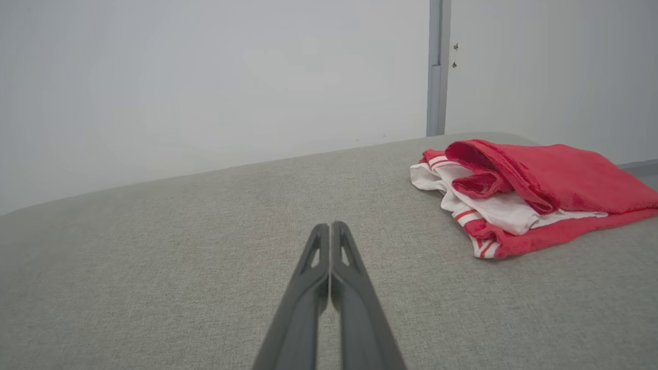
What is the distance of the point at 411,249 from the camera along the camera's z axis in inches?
9.71

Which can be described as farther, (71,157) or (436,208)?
(71,157)

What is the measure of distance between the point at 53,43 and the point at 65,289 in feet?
1.801

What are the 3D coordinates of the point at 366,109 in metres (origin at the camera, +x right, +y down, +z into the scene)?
(0.087, -0.175, 0.638)

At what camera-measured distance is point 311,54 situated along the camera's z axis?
571 millimetres

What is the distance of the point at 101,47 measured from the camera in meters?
0.526

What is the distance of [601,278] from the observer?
0.202 metres

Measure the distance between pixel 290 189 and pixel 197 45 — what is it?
404 millimetres

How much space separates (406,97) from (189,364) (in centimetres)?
61.7

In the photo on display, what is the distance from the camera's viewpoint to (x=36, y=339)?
0.724 ft

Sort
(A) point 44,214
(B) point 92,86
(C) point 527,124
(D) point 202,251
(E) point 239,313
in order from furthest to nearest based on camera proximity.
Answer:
(C) point 527,124
(B) point 92,86
(A) point 44,214
(D) point 202,251
(E) point 239,313

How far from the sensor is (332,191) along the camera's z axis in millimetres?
343

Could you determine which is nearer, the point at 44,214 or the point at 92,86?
the point at 44,214

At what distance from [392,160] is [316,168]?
0.113 metres

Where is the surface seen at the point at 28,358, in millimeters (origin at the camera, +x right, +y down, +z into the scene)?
(-251, 145, 209)

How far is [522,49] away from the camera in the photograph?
63.4 cm

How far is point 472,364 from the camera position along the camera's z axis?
0.559 feet

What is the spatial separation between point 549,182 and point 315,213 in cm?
22.0

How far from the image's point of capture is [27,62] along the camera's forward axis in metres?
0.524

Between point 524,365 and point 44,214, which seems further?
point 44,214

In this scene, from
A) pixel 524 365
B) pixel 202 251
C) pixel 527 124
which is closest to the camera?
pixel 524 365

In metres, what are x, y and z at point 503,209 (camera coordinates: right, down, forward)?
(0.156, 0.022, 0.245)

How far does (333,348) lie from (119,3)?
680mm
